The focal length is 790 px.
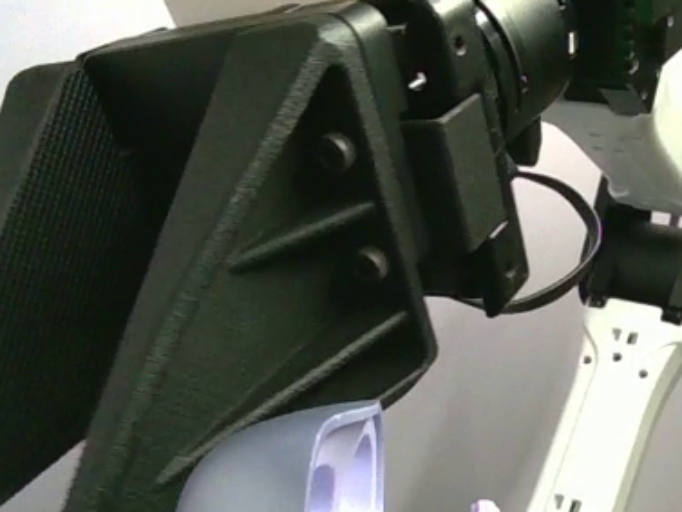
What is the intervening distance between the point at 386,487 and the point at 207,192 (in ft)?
2.063

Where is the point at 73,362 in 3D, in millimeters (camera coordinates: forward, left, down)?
(162, 51, 21)

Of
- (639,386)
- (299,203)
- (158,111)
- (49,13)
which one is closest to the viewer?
(299,203)

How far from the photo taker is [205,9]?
16.7 centimetres

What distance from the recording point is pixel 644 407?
423 mm

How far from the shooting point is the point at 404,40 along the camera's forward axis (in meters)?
0.155

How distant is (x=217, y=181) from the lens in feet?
0.419

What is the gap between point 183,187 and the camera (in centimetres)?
13.0

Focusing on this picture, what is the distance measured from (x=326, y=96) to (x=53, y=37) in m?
0.595

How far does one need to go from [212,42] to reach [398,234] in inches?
1.88

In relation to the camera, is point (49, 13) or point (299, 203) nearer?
point (299, 203)

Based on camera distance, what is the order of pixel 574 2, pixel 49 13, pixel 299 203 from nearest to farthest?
pixel 299 203 → pixel 574 2 → pixel 49 13

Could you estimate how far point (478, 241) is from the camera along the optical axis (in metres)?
0.155

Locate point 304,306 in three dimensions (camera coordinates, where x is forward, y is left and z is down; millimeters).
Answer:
(140, 6, 9)

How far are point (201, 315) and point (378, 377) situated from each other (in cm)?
4.1

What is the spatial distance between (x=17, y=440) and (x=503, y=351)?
56.8 cm

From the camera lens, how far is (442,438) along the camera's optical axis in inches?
27.60

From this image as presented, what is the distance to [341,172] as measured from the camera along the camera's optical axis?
13.9 cm

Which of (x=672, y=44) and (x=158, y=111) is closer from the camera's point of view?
(x=158, y=111)

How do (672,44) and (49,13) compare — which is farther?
(49,13)

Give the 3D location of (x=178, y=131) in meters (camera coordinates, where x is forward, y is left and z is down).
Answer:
(0.161, 0.031, -0.024)

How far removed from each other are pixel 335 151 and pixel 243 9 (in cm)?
4.5

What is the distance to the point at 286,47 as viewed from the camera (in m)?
0.132
